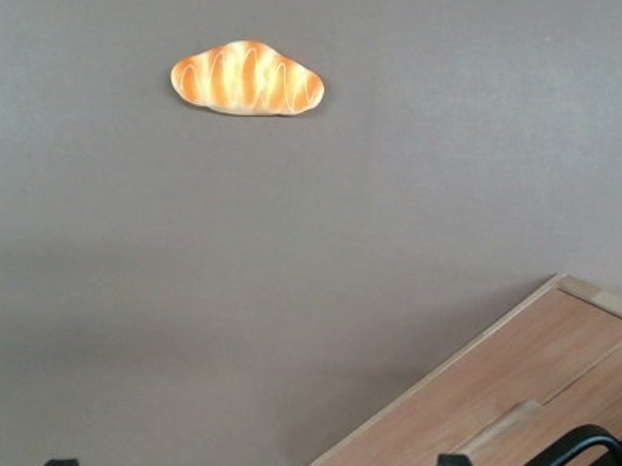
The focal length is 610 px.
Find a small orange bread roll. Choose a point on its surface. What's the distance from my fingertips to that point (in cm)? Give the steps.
Where the fingertips would meet: pixel (254, 437), depth ≈ 16.3 cm
Small orange bread roll: pixel (240, 78), depth ≈ 53.6 cm
Ahead = object depth - fingertip depth = 53.6 - 16.3 = 37.3 cm
Right of the fingertips ≈ -3.9 cm
Down from the fingertips ≈ -19.9 cm
Distance = √(ahead² + right² + down²) = √(37.3² + (-3.9)² + (-19.9)²) = 42.5 cm
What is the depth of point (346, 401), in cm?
60.3
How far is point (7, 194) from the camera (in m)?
0.561
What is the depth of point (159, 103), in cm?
55.6
